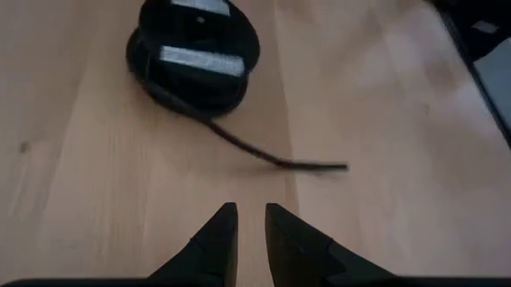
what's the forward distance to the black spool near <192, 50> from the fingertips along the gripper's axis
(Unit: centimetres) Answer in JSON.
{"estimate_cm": 6.9}

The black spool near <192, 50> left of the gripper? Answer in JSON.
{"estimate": true}

